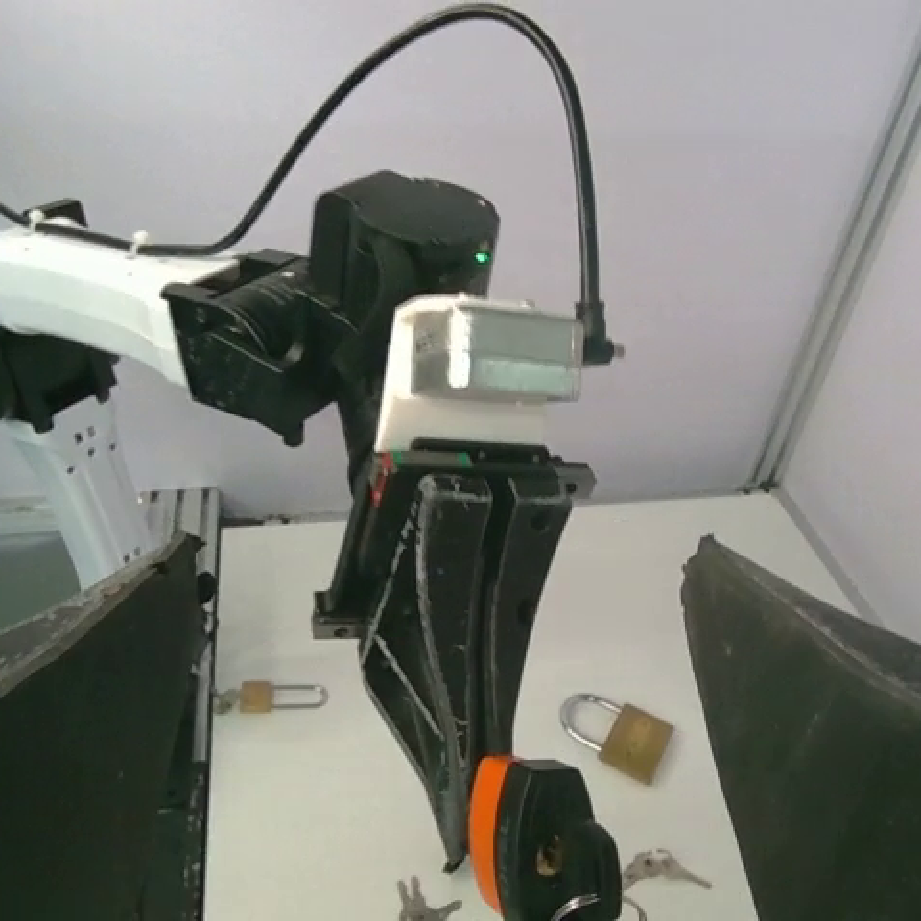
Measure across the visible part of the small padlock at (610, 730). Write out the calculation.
Physical span ≈ 10.3 cm
Opposite edges: (562, 706), (663, 757)
Span in the image = √((663 - 562)² + (757 - 706)²) = 113 px
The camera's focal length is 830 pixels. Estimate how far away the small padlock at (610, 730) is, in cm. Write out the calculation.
Distance from the camera = focal length · physical span / span in the image = 830 · 10.3 / 113 = 75.7 cm
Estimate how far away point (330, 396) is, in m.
0.378
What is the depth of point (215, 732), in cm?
75.0
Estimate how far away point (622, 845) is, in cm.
69.6
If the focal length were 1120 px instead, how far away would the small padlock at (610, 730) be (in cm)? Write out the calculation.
Distance from the camera = focal length · physical span / span in the image = 1120 · 10.3 / 113 = 102.1 cm
